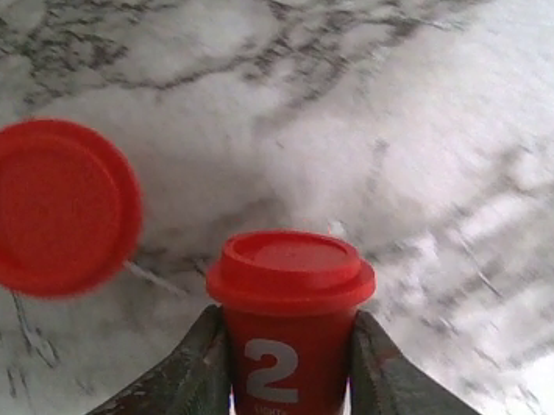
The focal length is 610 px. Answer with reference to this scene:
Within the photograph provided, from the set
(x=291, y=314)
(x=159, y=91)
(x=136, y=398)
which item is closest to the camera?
(x=136, y=398)

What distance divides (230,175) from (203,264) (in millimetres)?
25

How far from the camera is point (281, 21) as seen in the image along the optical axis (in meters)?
0.162

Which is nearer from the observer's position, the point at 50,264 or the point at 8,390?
the point at 50,264

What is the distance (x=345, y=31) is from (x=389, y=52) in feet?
0.042

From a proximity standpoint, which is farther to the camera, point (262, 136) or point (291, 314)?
point (262, 136)

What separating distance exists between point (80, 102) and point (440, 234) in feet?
0.334

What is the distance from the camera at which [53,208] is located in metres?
0.121

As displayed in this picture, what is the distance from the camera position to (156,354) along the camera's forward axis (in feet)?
0.538

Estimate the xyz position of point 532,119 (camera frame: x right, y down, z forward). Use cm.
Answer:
(7.1, -2.4, 16.7)

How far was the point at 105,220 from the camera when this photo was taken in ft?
0.401

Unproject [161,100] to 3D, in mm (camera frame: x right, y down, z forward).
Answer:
(-30, -27, 161)

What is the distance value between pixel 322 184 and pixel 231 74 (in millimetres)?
37

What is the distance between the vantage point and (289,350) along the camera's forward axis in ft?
0.393

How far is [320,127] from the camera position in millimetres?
164

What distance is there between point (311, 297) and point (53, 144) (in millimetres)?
58

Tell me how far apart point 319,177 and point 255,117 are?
0.023 meters

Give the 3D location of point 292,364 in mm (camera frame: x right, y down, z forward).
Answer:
(3, 32, 121)

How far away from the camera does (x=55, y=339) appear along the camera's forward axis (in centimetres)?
16.2

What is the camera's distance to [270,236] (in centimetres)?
13.9

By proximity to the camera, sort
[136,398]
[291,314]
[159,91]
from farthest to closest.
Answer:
1. [159,91]
2. [291,314]
3. [136,398]

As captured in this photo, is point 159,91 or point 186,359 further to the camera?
point 159,91

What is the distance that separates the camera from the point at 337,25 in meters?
0.163
